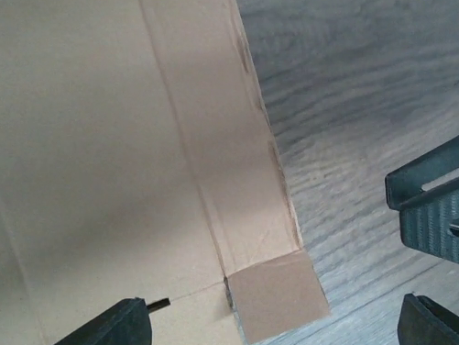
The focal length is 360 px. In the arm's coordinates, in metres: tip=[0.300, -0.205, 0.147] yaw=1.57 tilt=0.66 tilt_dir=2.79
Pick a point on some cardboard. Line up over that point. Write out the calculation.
Cardboard: at (129, 180)
Where the gripper would land: (225, 284)
Offset right in the picture ≈ -0.051 m
Offset up in the picture ≈ 0.053 m
Picture right, in the arm's axes = (cos(yaw), sin(yaw)) = (cos(1.57), sin(1.57)) = (0.001, 1.000)
Picture up, in the arm's axes = (-sin(yaw), cos(yaw)) = (-1.000, 0.001)
Move = offset right * picture right + offset up * picture up = -0.051 * (0.001, 1.000) + 0.053 * (-1.000, 0.001) = (-0.053, -0.051) m
Target = tip + move = (0.300, -0.205) + (-0.053, -0.051) = (0.247, -0.256) m
Length of the move = sqrt((-0.053)^2 + (-0.051)^2) = 0.074 m
Lined up before moving (within 0.02 m)? 0.074 >= 0.02, so no
